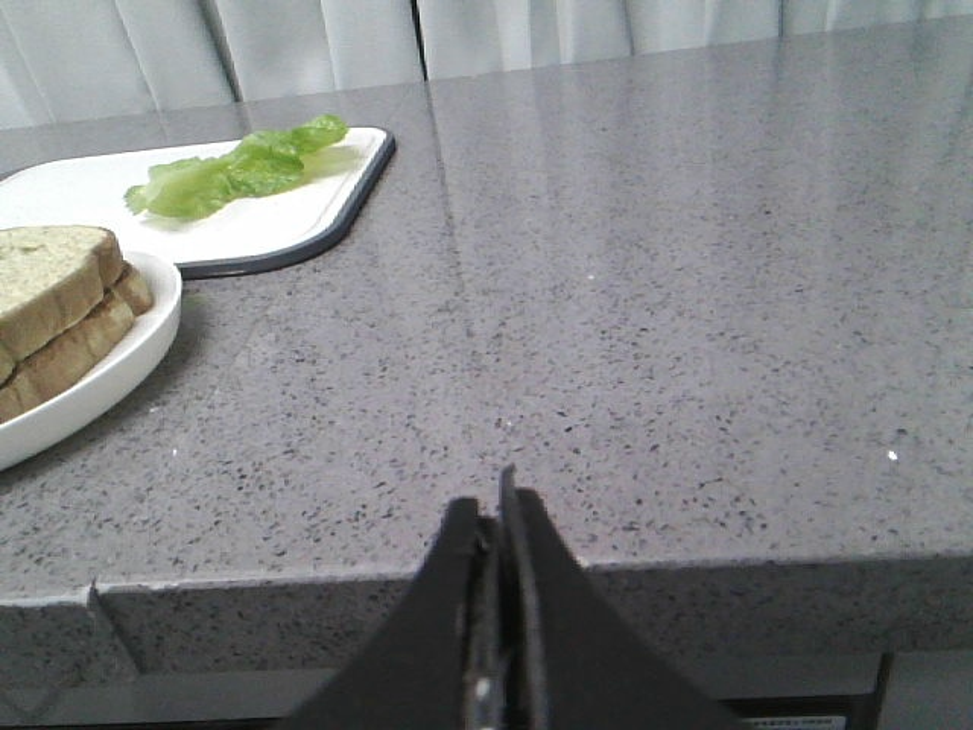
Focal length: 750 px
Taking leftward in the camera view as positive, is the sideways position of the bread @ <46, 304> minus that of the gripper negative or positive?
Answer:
Positive
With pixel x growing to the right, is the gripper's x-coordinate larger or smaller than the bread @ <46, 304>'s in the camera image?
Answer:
Larger
